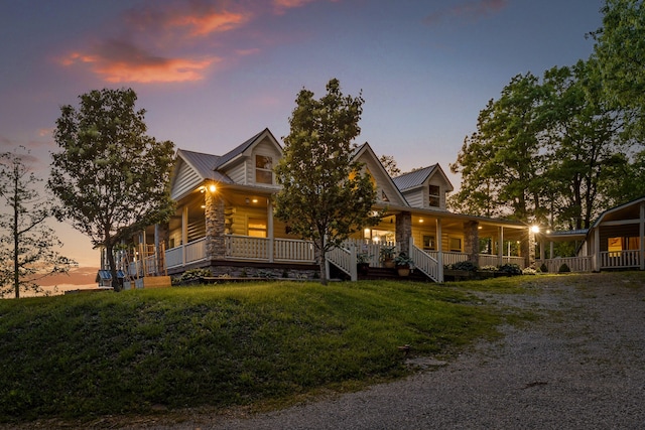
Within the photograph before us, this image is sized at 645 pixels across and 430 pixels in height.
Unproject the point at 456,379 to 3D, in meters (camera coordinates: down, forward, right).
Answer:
(2.90, 9.06, 2.35)

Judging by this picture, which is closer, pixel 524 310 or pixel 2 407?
pixel 2 407

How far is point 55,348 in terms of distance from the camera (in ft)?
32.9

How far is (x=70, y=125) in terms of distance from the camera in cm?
1752

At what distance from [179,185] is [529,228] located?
72.6ft

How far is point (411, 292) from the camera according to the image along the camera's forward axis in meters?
18.2

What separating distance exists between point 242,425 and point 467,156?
38424mm

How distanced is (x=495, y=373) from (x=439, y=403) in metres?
2.22

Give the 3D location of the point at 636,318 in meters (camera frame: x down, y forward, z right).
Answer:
(2.94, 14.55, 8.89)

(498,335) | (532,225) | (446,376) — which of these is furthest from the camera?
(532,225)

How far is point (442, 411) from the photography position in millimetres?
7242

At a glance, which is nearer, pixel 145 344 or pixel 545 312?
pixel 145 344

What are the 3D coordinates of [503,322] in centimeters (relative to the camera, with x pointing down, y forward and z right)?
(303, 1445, 508)

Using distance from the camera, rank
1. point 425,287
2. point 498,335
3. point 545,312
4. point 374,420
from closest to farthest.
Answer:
point 374,420 < point 498,335 < point 545,312 < point 425,287

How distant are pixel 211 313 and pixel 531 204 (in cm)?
3491

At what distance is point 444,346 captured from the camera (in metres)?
11.7

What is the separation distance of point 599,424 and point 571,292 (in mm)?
15021

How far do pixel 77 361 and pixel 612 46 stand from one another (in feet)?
70.2

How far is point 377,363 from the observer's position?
10086 millimetres

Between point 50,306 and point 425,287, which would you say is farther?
point 425,287

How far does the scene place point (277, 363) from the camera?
9.59 meters

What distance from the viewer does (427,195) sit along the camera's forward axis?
104 feet

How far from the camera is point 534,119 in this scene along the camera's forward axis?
38031mm
